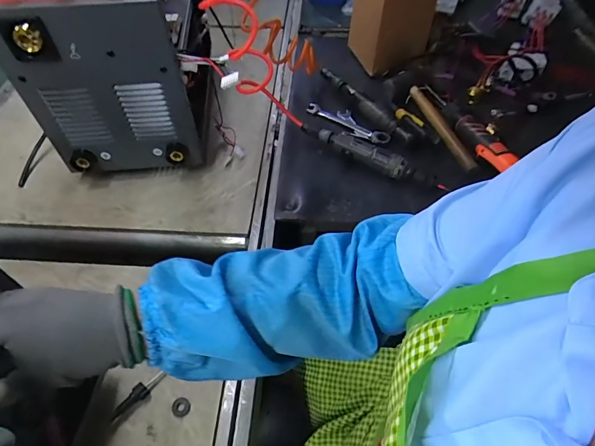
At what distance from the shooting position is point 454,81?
829 millimetres

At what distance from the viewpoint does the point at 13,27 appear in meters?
0.50

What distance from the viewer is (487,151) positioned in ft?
2.27

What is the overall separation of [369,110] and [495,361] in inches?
25.02

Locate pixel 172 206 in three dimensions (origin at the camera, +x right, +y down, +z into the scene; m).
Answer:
(-0.221, -0.029, 0.691)

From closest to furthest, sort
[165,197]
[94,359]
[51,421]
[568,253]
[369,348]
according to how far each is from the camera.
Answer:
1. [568,253]
2. [94,359]
3. [369,348]
4. [51,421]
5. [165,197]

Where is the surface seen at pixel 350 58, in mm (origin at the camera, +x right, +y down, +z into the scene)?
(131, -404, 960)

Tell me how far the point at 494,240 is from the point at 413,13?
0.78 m

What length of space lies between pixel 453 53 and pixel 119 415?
94.7 cm

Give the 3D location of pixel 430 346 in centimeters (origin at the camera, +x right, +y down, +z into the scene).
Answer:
(9.6, 8.9, 28.1)

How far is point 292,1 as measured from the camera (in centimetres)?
118.6

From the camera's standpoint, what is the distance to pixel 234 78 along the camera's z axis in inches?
20.45

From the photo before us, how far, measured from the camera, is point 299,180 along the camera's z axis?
28.44 inches

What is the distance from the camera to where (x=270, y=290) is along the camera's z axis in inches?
13.36

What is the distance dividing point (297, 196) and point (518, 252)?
0.47 metres

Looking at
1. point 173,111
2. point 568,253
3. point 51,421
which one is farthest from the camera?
point 173,111

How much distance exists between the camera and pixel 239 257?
36.4 centimetres

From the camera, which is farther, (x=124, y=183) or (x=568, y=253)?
(x=124, y=183)

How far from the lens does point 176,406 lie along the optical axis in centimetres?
49.2

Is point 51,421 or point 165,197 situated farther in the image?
point 165,197

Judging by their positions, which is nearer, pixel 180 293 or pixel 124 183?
pixel 180 293

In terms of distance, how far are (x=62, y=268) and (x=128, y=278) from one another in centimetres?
10.9

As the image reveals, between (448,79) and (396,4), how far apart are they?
189mm
